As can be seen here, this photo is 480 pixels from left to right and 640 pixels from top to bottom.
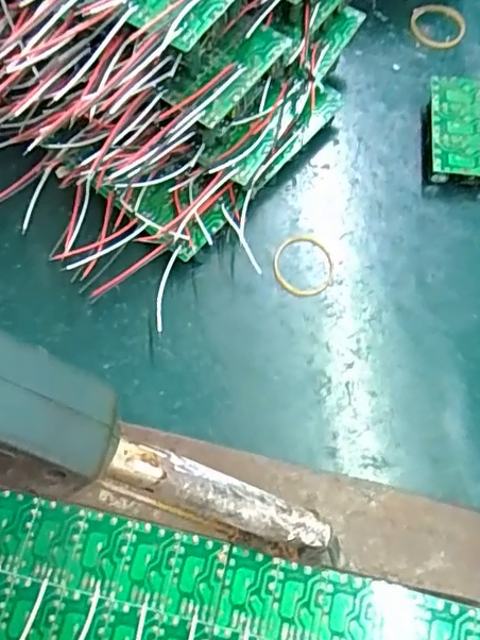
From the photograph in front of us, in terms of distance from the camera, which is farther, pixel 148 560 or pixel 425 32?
pixel 425 32

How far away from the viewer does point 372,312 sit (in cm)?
27.4

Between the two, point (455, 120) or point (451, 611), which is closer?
point (451, 611)

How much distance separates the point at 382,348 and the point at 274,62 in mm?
131

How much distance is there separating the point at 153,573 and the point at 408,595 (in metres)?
0.095

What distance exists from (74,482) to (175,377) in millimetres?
121

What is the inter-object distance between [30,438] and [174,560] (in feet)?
0.371

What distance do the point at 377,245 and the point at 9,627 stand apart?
0.722 ft

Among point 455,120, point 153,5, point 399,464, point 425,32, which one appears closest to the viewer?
point 153,5

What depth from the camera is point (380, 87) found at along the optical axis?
1.020 ft

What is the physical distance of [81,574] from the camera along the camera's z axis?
0.222m

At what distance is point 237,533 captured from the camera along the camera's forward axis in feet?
0.634

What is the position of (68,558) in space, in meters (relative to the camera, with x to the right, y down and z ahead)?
(-0.064, 0.090, 0.223)

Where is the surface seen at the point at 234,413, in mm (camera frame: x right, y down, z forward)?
(-3, 40, 257)

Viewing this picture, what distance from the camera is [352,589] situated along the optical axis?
0.223 m

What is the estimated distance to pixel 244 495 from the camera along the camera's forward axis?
0.174 m

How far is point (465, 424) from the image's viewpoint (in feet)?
0.847

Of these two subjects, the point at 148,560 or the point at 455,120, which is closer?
the point at 148,560

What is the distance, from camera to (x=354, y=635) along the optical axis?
21.8 centimetres

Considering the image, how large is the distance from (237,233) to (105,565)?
145 millimetres

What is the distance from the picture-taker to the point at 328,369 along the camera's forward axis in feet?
0.867

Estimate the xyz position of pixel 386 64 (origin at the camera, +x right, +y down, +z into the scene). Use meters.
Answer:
(0.077, -0.135, 0.316)

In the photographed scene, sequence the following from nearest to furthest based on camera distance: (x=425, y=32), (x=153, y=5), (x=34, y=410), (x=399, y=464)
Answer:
1. (x=34, y=410)
2. (x=153, y=5)
3. (x=399, y=464)
4. (x=425, y=32)
